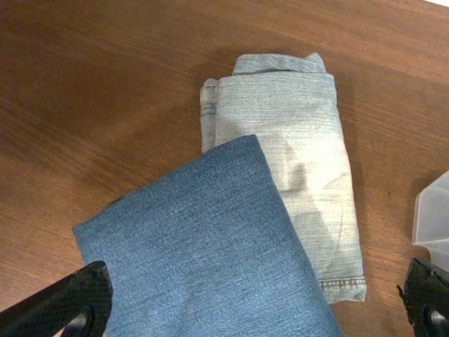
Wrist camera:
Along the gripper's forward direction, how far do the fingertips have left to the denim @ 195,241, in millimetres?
112 mm

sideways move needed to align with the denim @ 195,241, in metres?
0.049 m to the left

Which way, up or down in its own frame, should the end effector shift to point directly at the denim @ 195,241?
down

